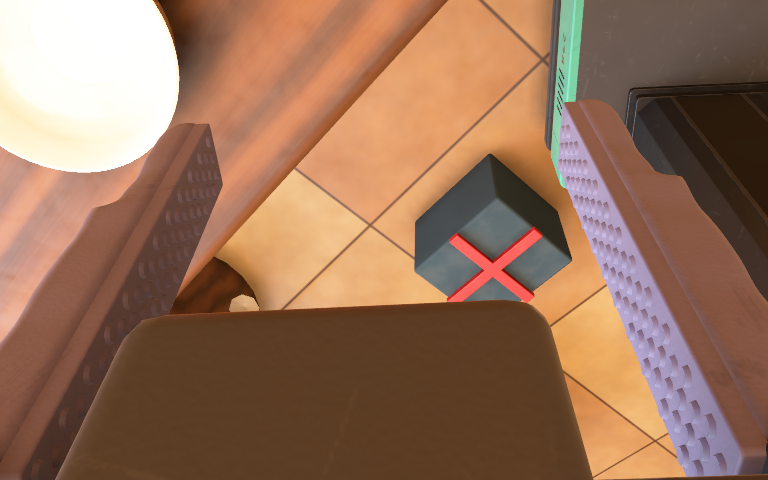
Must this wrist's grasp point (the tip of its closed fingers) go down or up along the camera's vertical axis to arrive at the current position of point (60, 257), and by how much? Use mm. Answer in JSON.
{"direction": "down", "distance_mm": 26}

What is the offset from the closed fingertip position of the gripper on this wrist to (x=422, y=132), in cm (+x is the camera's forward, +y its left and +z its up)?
(119.5, -7.4, 18.5)

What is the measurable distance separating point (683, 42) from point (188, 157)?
100.9 cm

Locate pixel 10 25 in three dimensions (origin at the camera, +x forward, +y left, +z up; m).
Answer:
(0.533, 0.282, 0.162)

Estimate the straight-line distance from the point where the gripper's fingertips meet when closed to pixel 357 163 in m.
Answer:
1.246

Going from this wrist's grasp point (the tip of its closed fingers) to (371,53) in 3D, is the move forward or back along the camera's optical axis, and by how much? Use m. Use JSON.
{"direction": "forward", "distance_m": 0.378}

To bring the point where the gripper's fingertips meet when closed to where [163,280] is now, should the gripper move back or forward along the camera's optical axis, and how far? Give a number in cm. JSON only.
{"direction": "back", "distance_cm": 3.9}

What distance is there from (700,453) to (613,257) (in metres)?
0.042

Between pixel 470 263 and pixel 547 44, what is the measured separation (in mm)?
417

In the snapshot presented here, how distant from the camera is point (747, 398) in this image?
83 mm

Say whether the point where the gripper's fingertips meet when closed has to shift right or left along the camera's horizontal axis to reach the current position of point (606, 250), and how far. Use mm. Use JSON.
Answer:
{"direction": "right", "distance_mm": 39}

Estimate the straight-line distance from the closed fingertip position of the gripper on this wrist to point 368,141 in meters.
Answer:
1.223

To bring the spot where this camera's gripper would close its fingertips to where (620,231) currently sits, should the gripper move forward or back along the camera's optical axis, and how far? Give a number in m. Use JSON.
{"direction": "back", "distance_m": 0.048}

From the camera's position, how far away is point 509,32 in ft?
4.096

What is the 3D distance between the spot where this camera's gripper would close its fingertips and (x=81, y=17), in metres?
0.455

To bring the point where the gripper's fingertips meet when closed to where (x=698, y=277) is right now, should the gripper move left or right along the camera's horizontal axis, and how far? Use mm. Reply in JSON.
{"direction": "right", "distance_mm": 45}

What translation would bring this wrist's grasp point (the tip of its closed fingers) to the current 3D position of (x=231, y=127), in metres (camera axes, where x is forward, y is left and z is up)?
(0.418, 0.127, 0.071)

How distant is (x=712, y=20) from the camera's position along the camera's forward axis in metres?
0.985

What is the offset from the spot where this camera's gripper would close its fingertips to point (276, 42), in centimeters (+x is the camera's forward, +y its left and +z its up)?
(37.7, 8.3, 13.0)

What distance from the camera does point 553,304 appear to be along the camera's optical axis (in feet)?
5.178
